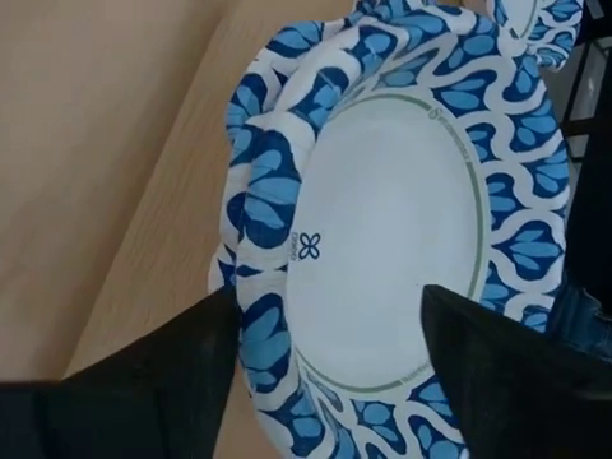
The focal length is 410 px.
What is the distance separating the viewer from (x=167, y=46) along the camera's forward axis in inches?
7.63

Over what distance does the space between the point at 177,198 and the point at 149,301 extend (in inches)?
1.63

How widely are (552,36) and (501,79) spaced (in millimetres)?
251

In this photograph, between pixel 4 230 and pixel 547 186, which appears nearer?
pixel 4 230

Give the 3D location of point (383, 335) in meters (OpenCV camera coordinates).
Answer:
(0.037, 0.051, 0.196)

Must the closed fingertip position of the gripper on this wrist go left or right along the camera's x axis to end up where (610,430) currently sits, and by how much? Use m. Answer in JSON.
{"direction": "right", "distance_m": 0.030}

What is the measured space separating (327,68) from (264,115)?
23 mm

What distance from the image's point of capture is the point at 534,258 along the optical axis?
0.685ft

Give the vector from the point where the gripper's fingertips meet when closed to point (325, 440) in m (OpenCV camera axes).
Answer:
(-0.002, 0.044, 0.015)

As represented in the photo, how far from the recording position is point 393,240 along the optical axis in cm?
20.3

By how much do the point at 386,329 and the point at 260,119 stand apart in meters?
0.123

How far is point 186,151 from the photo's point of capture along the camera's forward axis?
16.6 centimetres

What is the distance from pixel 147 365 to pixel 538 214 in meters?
0.202

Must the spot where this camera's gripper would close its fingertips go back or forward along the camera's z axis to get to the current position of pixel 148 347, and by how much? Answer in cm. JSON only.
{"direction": "back", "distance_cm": 4.1}

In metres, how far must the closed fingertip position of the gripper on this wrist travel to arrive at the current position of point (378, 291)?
0.094

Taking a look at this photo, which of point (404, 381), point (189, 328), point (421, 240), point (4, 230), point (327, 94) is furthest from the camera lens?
point (421, 240)

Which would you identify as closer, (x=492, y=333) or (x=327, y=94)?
(x=492, y=333)

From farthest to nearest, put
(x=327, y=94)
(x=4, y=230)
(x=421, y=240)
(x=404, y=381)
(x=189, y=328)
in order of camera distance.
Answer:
1. (x=421, y=240)
2. (x=404, y=381)
3. (x=4, y=230)
4. (x=327, y=94)
5. (x=189, y=328)

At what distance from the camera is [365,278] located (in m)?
0.196

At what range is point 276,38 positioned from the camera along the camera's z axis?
131mm

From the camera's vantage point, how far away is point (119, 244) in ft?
0.601

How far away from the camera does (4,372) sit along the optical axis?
0.518 feet

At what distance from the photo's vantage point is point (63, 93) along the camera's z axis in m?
0.167

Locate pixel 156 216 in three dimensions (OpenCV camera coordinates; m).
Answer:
(-0.058, -0.005, 0.160)

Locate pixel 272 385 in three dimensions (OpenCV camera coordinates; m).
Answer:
(-0.009, 0.043, 0.112)

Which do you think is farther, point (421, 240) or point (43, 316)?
point (421, 240)

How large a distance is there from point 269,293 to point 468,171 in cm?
14.2
